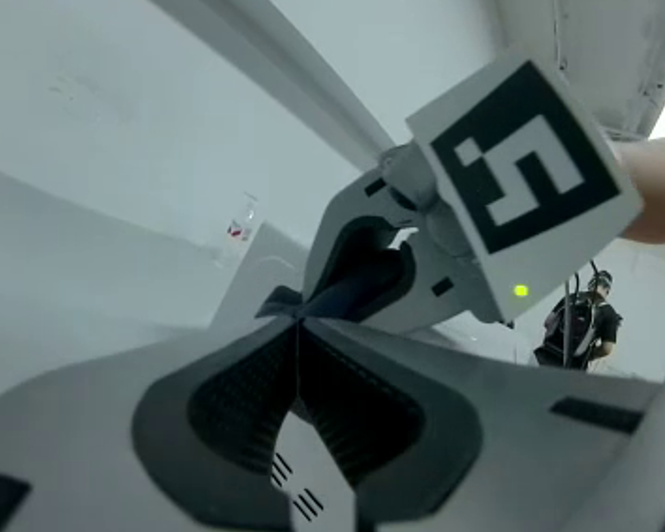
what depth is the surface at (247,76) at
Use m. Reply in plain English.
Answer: The surface at (247,76) has a depth from the camera of 0.716 m.
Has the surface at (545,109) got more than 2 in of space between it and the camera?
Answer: yes
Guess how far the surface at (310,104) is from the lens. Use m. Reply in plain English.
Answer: Relative to the camera, the surface at (310,104) sits at a depth of 0.935 m.
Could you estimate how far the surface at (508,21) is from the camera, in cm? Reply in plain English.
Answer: The surface at (508,21) appears at a camera distance of 163.0 cm.
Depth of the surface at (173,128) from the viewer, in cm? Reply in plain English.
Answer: Along the camera's viewing axis, the surface at (173,128) is 65.5 cm out.
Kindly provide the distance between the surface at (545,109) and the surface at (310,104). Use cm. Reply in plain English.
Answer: The direct distance between the surface at (545,109) and the surface at (310,104) works out to 103.0 cm.
